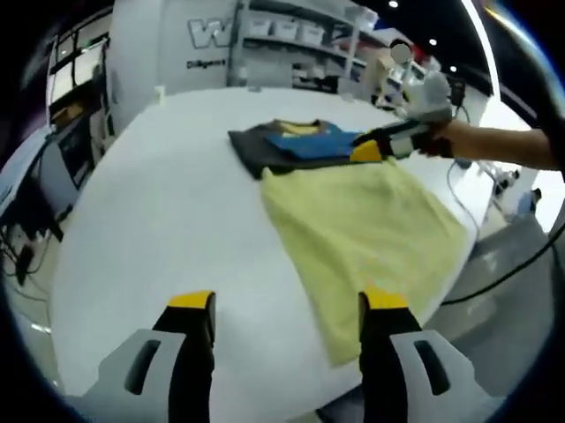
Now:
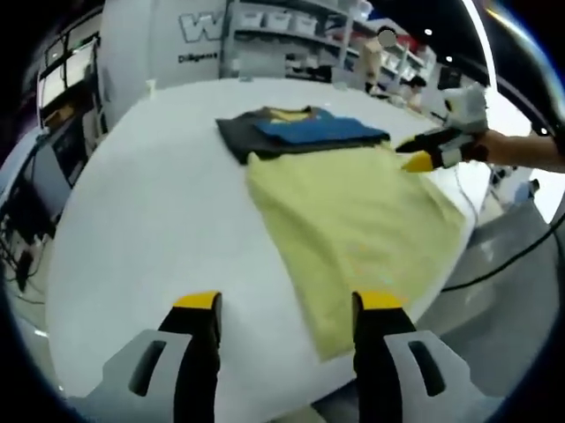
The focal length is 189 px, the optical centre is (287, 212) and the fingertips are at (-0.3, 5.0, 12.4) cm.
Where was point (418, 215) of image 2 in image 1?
[422, 229]
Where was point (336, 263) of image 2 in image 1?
[348, 277]
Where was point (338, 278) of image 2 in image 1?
[350, 290]
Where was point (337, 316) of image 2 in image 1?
[350, 325]
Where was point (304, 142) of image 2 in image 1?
[315, 157]
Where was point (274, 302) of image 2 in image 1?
[287, 311]
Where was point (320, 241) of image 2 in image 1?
[333, 255]
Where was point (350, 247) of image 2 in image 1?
[360, 260]
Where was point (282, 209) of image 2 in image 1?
[296, 224]
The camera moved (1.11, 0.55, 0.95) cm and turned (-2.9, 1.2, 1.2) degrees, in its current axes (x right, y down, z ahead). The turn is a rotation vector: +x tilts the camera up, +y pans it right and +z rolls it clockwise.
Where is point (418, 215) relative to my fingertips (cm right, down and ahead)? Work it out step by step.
Match in image 1: (422, 229)
Lens distortion: too large to triangulate
Depth ≈ 22.9 cm
Right of the camera ≈ 19.2 cm
Down from the camera ≈ 0.4 cm
From the fingertips = (right, down, depth) - fingertips = (19.2, 0.4, 22.9) - (-0.3, 5.0, 12.4) = (19.5, -4.6, 10.5) cm
Between the fingers? no
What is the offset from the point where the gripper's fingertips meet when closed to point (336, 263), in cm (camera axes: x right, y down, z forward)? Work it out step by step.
Match in image 1: (348, 277)
Lens distortion: small
Corrected for the turn = (348, 277) rotated by (2.9, -1.2, -1.2) degrees = (344, 265)
Disparity in x = 344 - 336 = 8 px, too small to triangulate
Depth ≈ 15.9 cm
Right of the camera ≈ 4.4 cm
Down from the camera ≈ 4.5 cm
From the fingertips = (right, down, depth) - fingertips = (4.4, 4.5, 15.9) - (-0.3, 5.0, 12.4) = (4.7, -0.5, 3.5) cm
Between the fingers? no
